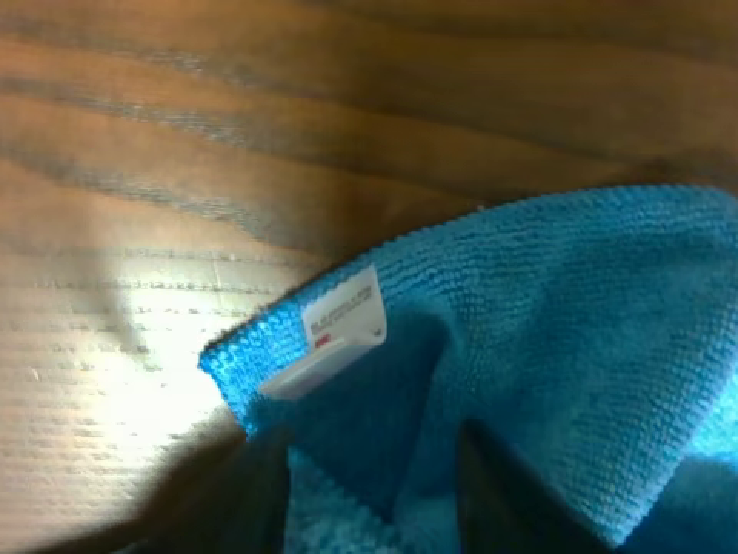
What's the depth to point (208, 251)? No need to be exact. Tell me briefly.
12 cm or so.

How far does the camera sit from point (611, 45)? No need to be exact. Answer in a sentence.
Its depth is about 11 cm.

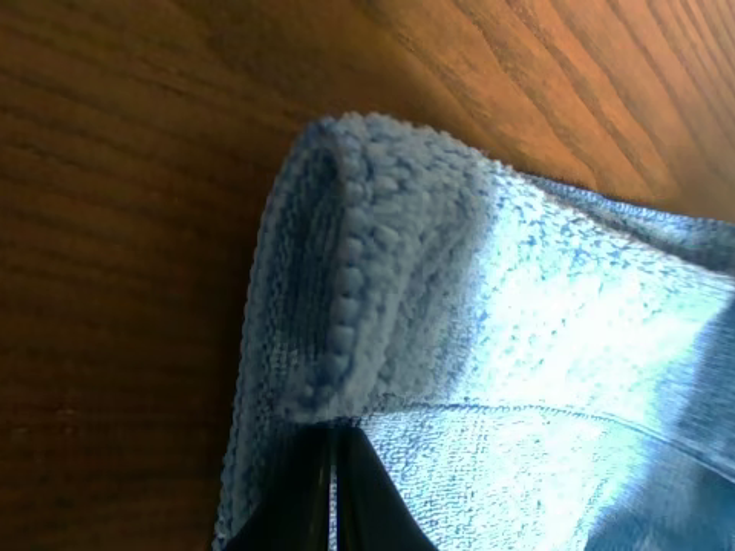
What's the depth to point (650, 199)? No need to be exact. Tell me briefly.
18 cm or so.

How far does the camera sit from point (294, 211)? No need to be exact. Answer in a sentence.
Its depth is about 8 cm.

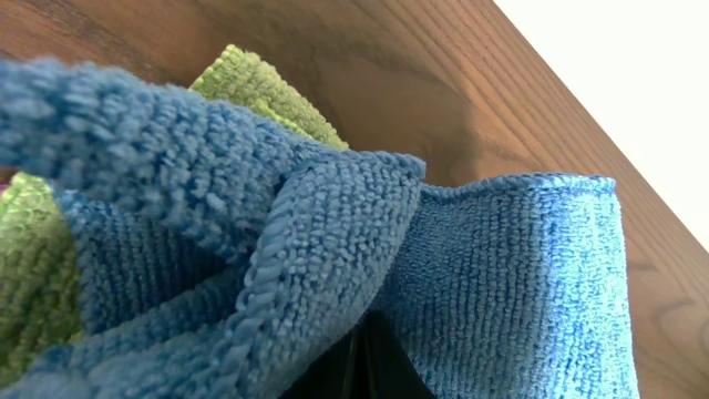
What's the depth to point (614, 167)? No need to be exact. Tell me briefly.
29 cm or so.

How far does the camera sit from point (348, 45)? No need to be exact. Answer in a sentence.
Its depth is about 15 cm.

